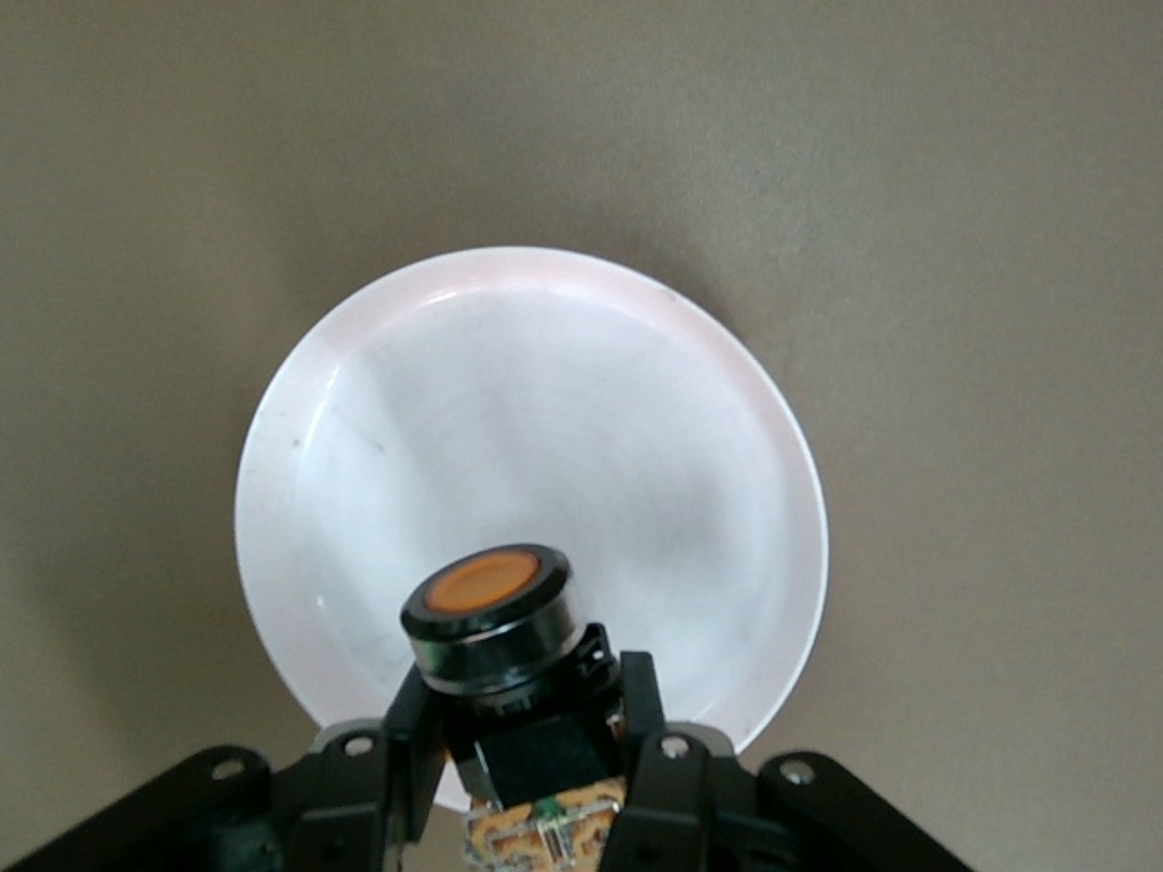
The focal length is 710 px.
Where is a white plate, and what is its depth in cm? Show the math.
Location: (498, 395)
Edge pixels: (241, 475), (822, 508)
Span in the image = sqrt((822 - 241)^2 + (508 - 475)^2) = 582 px
True span: about 18.2 cm
Depth = focal length * true span / span in the image = 710 * 18.2 / 582 = 22.2 cm
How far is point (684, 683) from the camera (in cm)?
23.2
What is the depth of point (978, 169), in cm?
19.8
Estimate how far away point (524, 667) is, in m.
0.128
